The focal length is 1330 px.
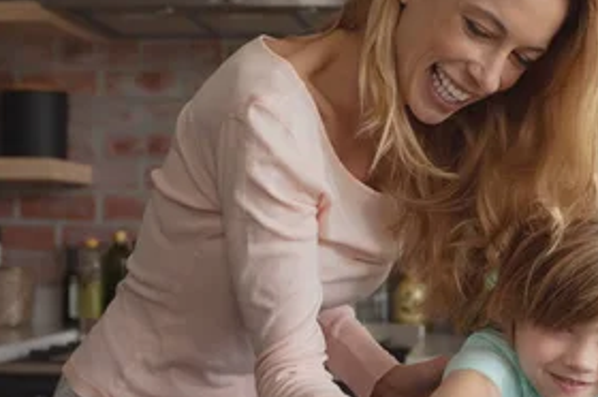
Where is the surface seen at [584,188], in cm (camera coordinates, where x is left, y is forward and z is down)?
(-33, 153, -1)

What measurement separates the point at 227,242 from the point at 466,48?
0.32m

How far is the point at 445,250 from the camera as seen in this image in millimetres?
1528

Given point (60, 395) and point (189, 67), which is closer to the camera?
point (60, 395)

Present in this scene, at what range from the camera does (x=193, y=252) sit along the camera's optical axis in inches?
58.8

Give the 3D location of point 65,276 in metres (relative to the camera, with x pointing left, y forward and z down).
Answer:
(0.64, 3.71, 0.22)

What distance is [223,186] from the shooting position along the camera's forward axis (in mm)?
1378

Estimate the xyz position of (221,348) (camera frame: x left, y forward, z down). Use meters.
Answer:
(0.09, 1.55, 0.17)

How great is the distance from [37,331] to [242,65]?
2.25 m

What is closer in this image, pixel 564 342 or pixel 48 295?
pixel 564 342

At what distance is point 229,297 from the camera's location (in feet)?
4.95

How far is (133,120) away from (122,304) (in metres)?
2.18

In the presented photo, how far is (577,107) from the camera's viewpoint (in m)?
1.49

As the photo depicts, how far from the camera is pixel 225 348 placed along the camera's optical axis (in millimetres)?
1548

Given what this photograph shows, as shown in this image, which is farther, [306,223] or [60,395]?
[60,395]

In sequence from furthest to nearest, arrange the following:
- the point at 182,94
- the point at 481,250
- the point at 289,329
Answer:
1. the point at 182,94
2. the point at 481,250
3. the point at 289,329

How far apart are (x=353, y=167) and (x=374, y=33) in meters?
0.16

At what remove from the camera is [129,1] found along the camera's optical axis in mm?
3188

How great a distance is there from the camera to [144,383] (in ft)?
5.17

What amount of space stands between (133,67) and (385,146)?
2410 mm

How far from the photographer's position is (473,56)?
1.37m

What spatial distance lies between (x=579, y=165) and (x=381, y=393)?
0.35 m

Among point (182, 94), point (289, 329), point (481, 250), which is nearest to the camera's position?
point (289, 329)
